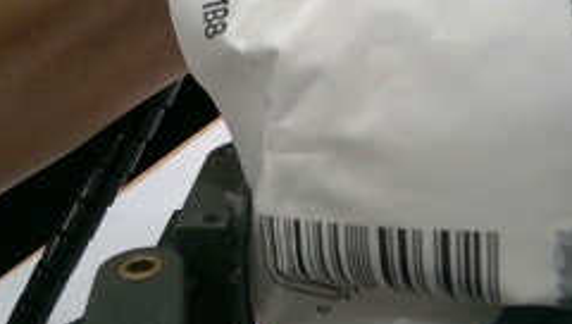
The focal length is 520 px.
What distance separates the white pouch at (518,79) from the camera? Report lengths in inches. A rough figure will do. 2 in, roughly.
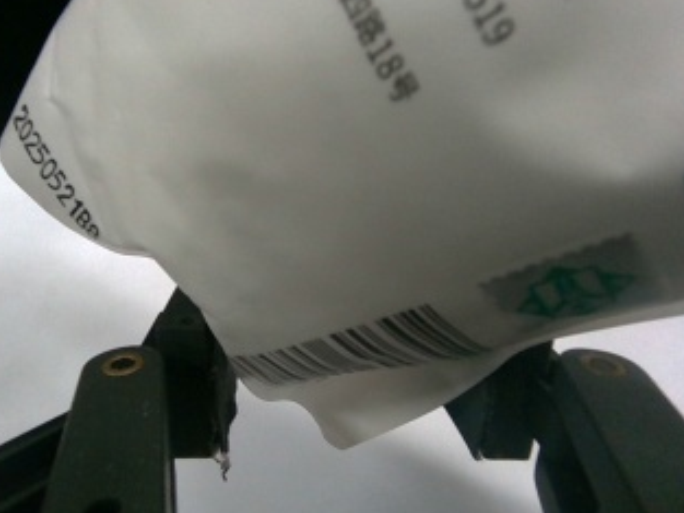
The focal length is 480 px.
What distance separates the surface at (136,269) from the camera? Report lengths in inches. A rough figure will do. 8 in, roughly.
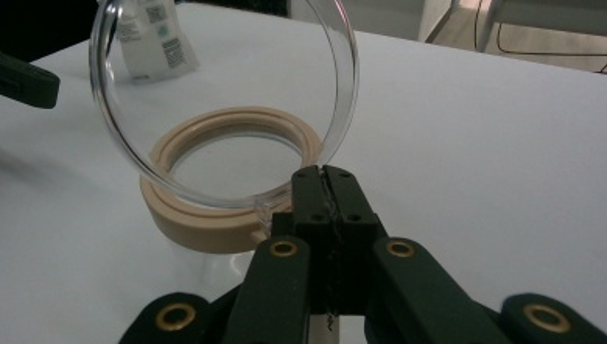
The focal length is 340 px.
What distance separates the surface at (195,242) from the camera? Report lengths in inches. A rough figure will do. 5 in, roughly.
